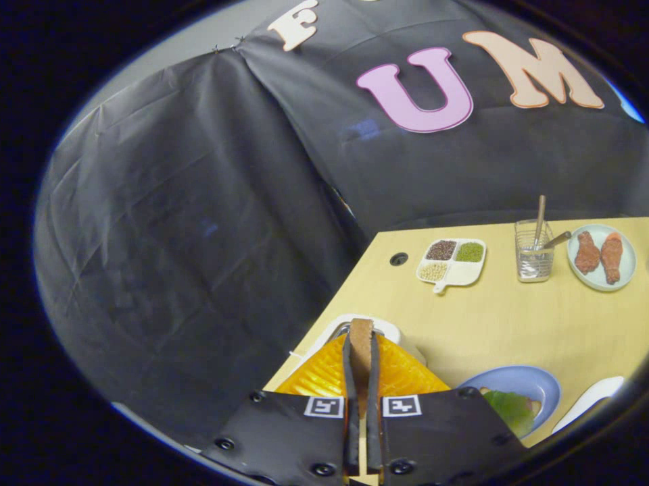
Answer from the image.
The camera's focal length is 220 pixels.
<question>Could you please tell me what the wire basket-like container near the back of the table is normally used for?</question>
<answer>It is normally used for holding utensils or other small items upright.</answer>
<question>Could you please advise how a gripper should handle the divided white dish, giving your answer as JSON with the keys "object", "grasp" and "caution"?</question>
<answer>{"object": "divided white dish", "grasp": "hold it firmly by the small handle or rim", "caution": "keep it level and move slowly so the contents do not spill"}</answer>
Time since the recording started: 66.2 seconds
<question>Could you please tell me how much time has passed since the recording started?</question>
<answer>66.2 seconds</answer>
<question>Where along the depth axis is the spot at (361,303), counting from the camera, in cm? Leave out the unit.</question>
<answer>51.4</answer>
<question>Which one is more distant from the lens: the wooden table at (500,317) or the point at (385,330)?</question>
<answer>wooden table</answer>
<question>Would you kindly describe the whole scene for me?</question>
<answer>A robot gripper with black and amber-coloured fingers reaches toward a light wooden table holding several dishes and a container with utensils. Behind the table hangs dark sheeting decorated with large coloured letters, including a purple U and an orange M.</answer>
